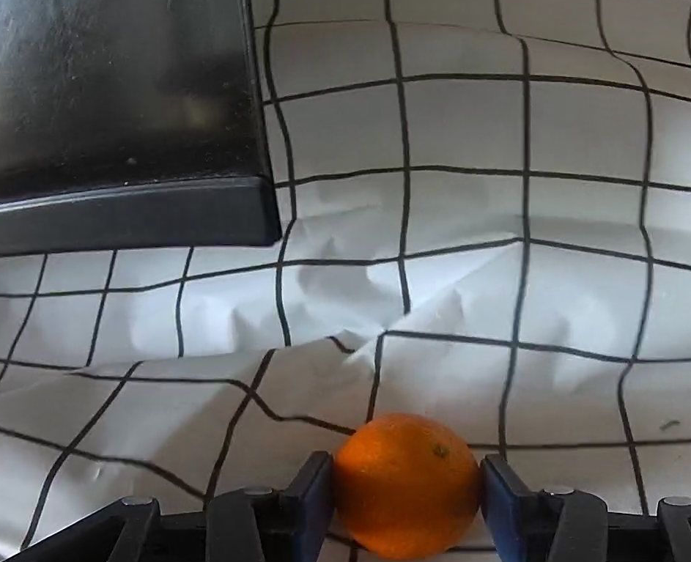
How far into the scene is the orange @ (401, 498), counting from the camera (cm)? No need to be exact. Tell me briefly.
Answer:
Its depth is about 12cm.
Need to know if the dark monitor @ (34, 34) is further from the camera than the checked cloth @ (547, 217). Return a boolean.
Answer:
False
How much distance separates the camera from the point at (108, 245) (cm)? No need to be exact. Tell me briefly.
Answer:
Approximately 14cm.
Determine whether the point at (525, 417) or the point at (279, 190) is closer to the camera. Tell me briefly.
Answer:
Should be the point at (525, 417).
distance from the checked cloth @ (547, 217) to the dark monitor @ (34, 34) (cm)? No need to be exact. Tell me briefly.
Answer:
Close to 18cm.
Please report the distance between the lens and the point at (613, 302). [cm] No need to be exact. Tell me briefly.
Answer:
Approximately 18cm.
